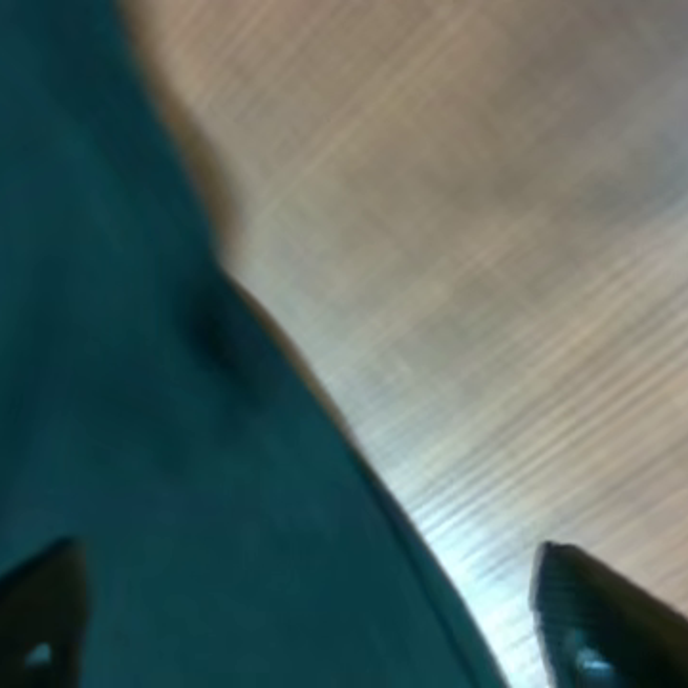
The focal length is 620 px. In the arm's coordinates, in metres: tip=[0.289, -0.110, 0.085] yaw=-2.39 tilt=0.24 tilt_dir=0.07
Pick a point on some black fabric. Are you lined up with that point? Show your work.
Black fabric: at (10, 383)
Where the gripper would land: (387, 373)
Error right in the picture ≈ -0.133 m
Error up in the picture ≈ -0.014 m
Picture right, in the arm's axes = (cos(yaw), sin(yaw)) = (cos(-2.39), sin(-2.39)) = (-0.731, -0.683)
Picture up, in the arm's axes = (-sin(yaw), cos(yaw)) = (0.683, -0.731)
Move = error right × picture right + error up × picture up = -0.133 × (-0.731, -0.683) + (-0.014) × (0.683, -0.731) = (0.088, 0.101) m
Goal = tip + move = (0.289, -0.110) + (0.088, 0.101) = (0.377, -0.009) m
Length of the move = √(0.088² + 0.101²) = 0.134 m
Lined up (within 0.02 m)? 0.134 ≥ 0.02, so no
